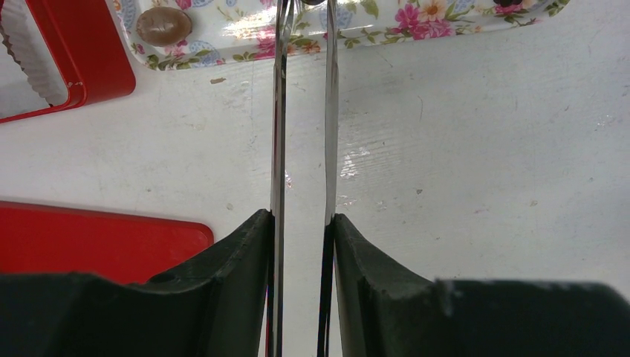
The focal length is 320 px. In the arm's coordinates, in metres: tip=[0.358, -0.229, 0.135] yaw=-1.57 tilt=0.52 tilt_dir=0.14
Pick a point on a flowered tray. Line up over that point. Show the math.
Flowered tray: at (230, 37)
Going straight down, the gripper lands at: (320, 149)
Gap right in the image ≈ -0.066 m
Gap up in the image ≈ 0.084 m
Image right, in the arm's axes = (cos(yaw), sin(yaw)) = (cos(-1.57), sin(-1.57)) = (0.001, -1.000)
Image up, in the arm's axes = (-sin(yaw), cos(yaw)) = (1.000, 0.001)
Move = gap right × image right + gap up × image up = -0.066 × (0.001, -1.000) + 0.084 × (1.000, 0.001) = (0.084, 0.066) m
Target = tip + move = (0.358, -0.229) + (0.084, 0.066) = (0.442, -0.163) m
Distance to move = √(0.084² + 0.066²) = 0.107 m
Already lined up (within 0.02 m)? 0.107 ≥ 0.02, so no
